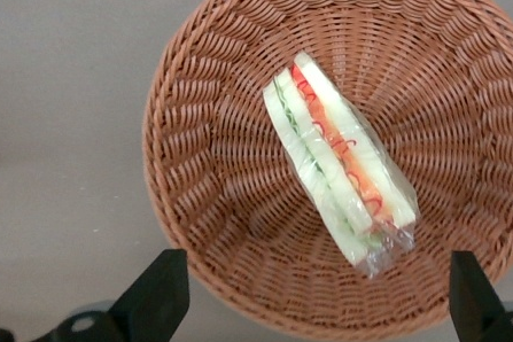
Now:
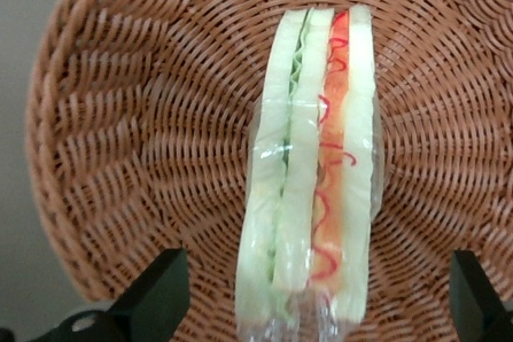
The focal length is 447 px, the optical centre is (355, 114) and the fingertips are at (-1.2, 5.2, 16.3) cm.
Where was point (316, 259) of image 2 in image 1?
[369, 205]
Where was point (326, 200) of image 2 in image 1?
[354, 173]
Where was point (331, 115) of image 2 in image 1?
[325, 127]
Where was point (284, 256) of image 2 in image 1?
[350, 216]
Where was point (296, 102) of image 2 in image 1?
[303, 135]
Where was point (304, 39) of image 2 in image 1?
[283, 98]
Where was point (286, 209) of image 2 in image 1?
[335, 192]
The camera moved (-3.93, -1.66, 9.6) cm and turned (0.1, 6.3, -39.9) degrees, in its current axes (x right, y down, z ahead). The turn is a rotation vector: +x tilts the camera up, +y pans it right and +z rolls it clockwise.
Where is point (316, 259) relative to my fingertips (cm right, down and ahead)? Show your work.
Same point in image 1: (369, 205)
Lens distortion: small
Without the rotation = (369, 205) rotated by (-0.1, -6.3, 39.9) degrees = (261, 178)
Disparity in y = 178 - 259 = -81 px
Pixels from centre = 178 - 114 = 64 px
Depth = (focal length * move down - pixels from centre * move ahead) / disparity = (447 * (-1.66) - 64 * 9.6) / (-81) = (-742.02 - 614.4) / (-81) = -1356.42 / (-81) = 16.7 cm
Right of the camera = (x - centre x) * depth / focal length = (316 - 355) * 16.7 / 447 = -1.5 cm
Down from the camera = (y - centre y) * depth / focal length = (259 - 114) * 16.7 / 447 = 5.4 cm
Offset = (right, down, depth) - fingertips = (-1.5, 5.4, 16.7) - (-1.2, 5.2, 16.3) = (-0.3, 0.2, 0.4) cm
Between the fingers? yes
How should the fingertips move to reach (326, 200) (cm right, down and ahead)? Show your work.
Same point in image 1: (354, 173)
Lens distortion: small
Without the rotation = (354, 173) rotated by (-0.1, -6.3, 39.9) degrees = (270, 143)
Disparity in y = 143 - 200 = -57 px
Pixels from centre = 143 - 114 = 29 px
Depth = (focal length * move down - pixels from centre * move ahead) / disparity = (447 * (-1.66) - 29 * 9.6) / (-57) = (-742.02 - 278.4) / (-57) = -1020.42 / (-57) = 17.9 cm
Right of the camera = (x - centre x) * depth / focal length = (326 - 355) * 17.9 / 447 = -1.2 cm
Down from the camera = (y - centre y) * depth / focal length = (200 - 114) * 17.9 / 447 = 3.4 cm
Offset = (right, down, depth) - fingertips = (-1.2, 3.4, 17.9) - (-1.2, 5.2, 16.3) = (0.0, -1.8, 1.6) cm
Between the fingers? no
